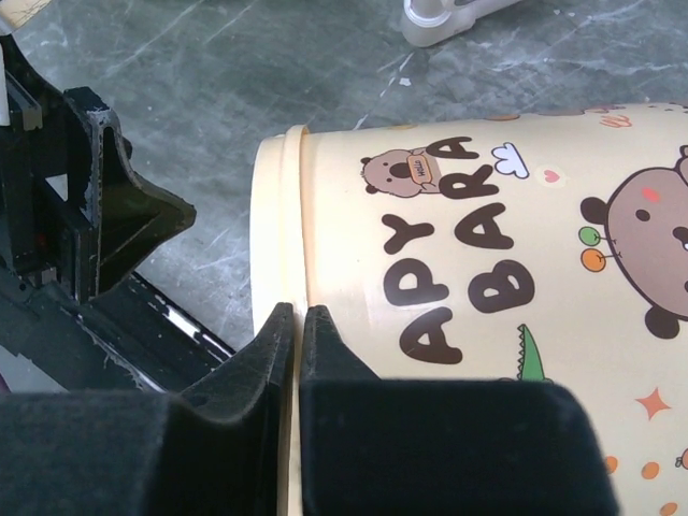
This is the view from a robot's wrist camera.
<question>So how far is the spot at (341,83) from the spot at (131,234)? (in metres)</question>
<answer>0.213</answer>
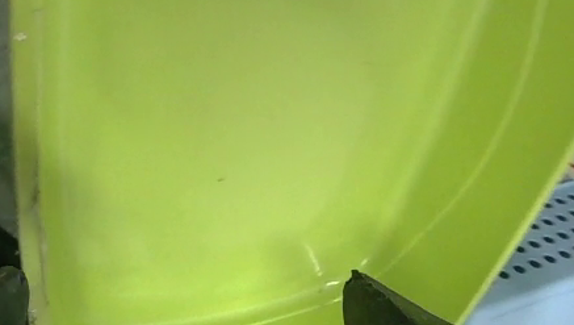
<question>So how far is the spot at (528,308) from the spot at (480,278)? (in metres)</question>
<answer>0.076</answer>
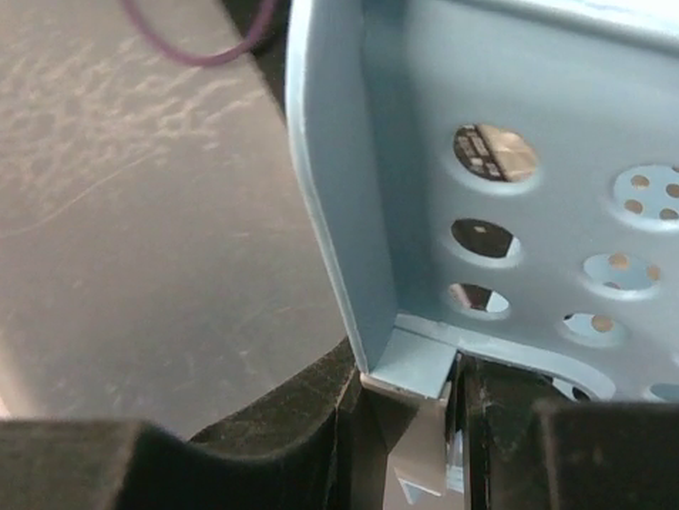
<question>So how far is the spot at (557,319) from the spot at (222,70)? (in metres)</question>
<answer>0.427</answer>
